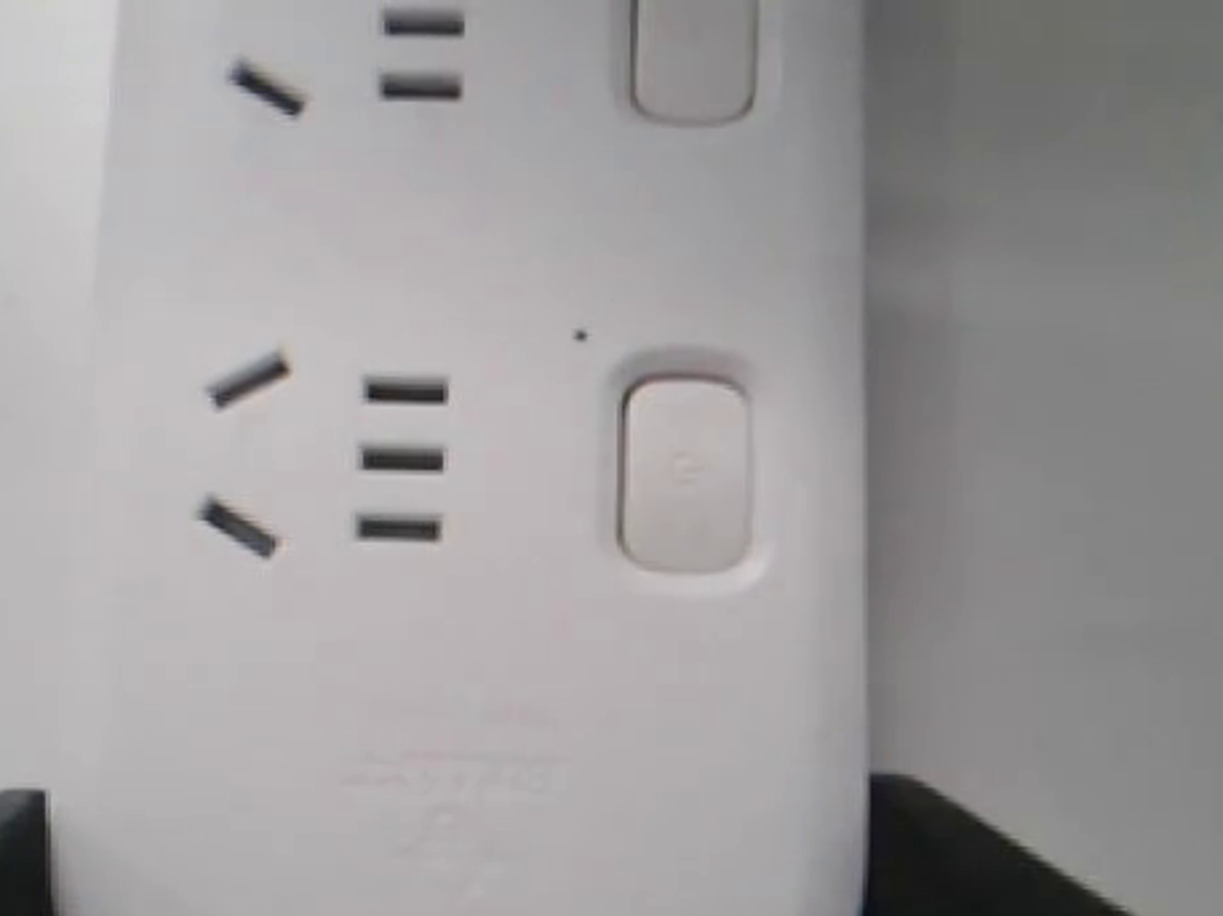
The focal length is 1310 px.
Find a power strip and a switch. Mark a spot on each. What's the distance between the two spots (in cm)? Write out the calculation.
Power strip: at (463, 682), depth ≈ 11.0 cm
Switch: at (684, 425), depth ≈ 11.4 cm
Offset in the image plane ≈ 2.9 cm
Depth offset = 11.4 - 11.0 = 0.4 cm
Straight-line distance = √(offset in the image plane² + depth offset²) = √(2.9² + 0.4²) = 2.9 cm
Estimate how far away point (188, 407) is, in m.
0.116
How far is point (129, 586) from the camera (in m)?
0.113
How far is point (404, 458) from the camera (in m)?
0.114
